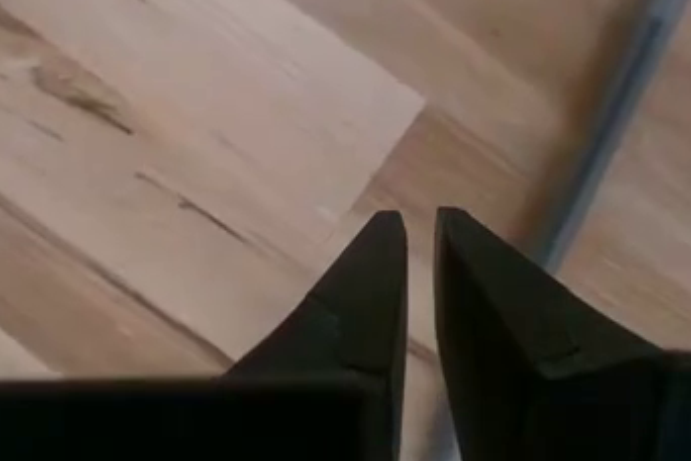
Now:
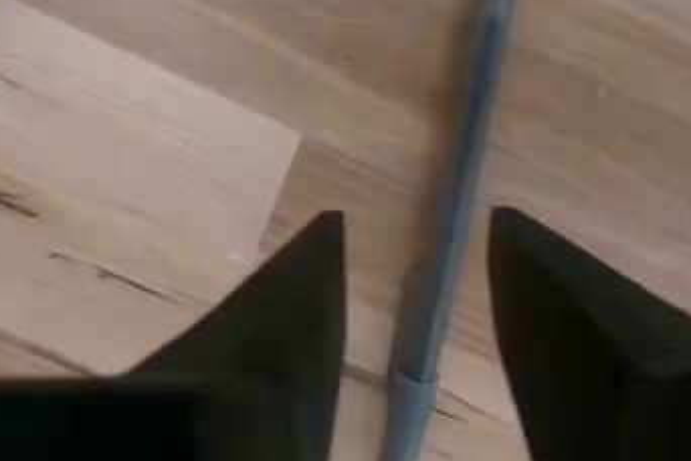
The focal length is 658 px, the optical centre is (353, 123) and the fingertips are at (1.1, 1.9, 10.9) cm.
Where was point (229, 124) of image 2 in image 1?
[352, 76]
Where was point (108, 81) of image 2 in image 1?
[236, 12]
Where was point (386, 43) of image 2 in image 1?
[534, 24]
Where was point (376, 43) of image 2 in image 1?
[524, 22]
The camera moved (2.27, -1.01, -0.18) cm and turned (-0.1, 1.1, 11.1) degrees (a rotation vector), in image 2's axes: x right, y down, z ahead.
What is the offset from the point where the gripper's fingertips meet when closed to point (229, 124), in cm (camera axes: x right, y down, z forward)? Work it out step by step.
In image 1: (352, 76)
Lens distortion: small
With the camera's turn undone = (352, 76) rotated by (0.1, -1.1, -11.1) degrees = (330, 77)
Parallax in x = 330 - 229 = 101 px
Pixels from centre = 330 - 353 = -23 px
Depth = (focal length * move right - pixels from centre * move ahead) / parallax = (658 * 2.27 - (-23) * (-0.18)) / 101 = (1493.66 - 4.14) / 101 = 1489.52 / 101 = 14.7 cm
Right of the camera = (x - centre x) * depth / focal length = (229 - 353) * 14.7 / 658 = -2.8 cm
Down from the camera = (y - centre y) * depth / focal length = (124 - 123) * 14.7 / 658 = 0.0 cm
Offset = (right, down, depth) - fingertips = (-2.8, 0.0, 14.7) - (1.1, 1.9, 10.9) = (-3.9, -1.9, 3.8) cm
Between the fingers? no
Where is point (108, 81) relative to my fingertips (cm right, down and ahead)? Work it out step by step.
In image 1: (236, 12)
Lens distortion: small
With the camera's turn undone = (236, 12) rotated by (0.1, -1.1, -11.1) degrees = (204, 36)
Parallax in x = 204 - 108 = 96 px
Pixels from centre = 204 - 353 = -149 px
Depth = (focal length * move right - pixels from centre * move ahead) / parallax = (658 * 2.27 - (-149) * (-0.18)) / 96 = (1493.66 - 26.82) / 96 = 1466.84 / 96 = 15.3 cm
Right of the camera = (x - centre x) * depth / focal length = (108 - 353) * 15.3 / 658 = -5.7 cm
Down from the camera = (y - centre y) * depth / focal length = (81 - 123) * 15.3 / 658 = -1.0 cm
Offset = (right, down, depth) - fingertips = (-5.7, -1.0, 15.3) - (1.1, 1.9, 10.9) = (-6.8, -2.9, 4.4) cm
Between the fingers? no
